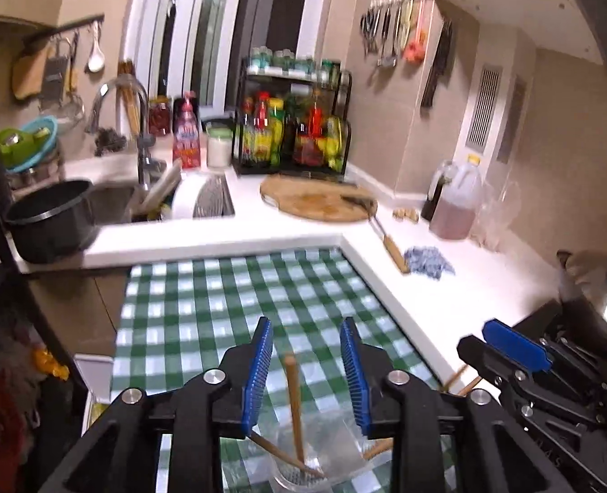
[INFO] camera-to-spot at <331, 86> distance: 91.0 centimeters.
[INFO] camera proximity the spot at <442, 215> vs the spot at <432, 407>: The spot at <432, 407>.
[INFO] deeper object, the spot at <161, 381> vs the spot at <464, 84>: The spot at <464, 84>.
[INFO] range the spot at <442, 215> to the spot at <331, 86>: 62.1 centimeters.
